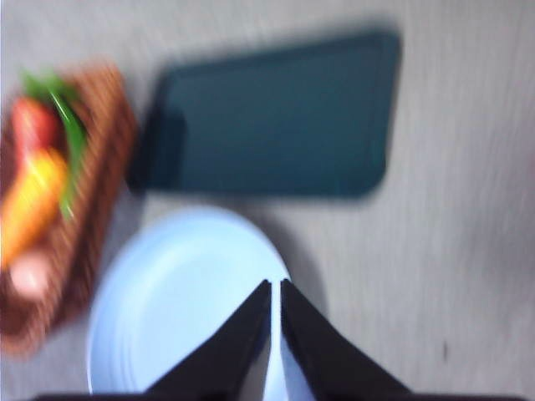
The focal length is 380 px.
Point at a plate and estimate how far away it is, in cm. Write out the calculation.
Location: (185, 273)
Edges: (87, 354), (252, 225)
Apparent span = sqrt((252 - 87)^2 + (354 - 225)^2) = 209 px
True span: about 17.1 cm
Distance from the camera = focal length * true span / apparent span = 380 * 17.1 / 209 = 31.1 cm
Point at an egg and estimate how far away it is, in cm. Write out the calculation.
Location: (30, 271)
Edges: (30, 251), (30, 299)
Apparent span = 299 - 251 = 48 px
True span: about 4.9 cm
Distance from the camera = focal length * true span / apparent span = 380 * 4.9 / 48 = 38.8 cm
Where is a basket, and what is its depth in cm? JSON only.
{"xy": [73, 241], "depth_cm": 33.8}
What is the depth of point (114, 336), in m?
0.323
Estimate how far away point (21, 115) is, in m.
0.411
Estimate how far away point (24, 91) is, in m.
0.427
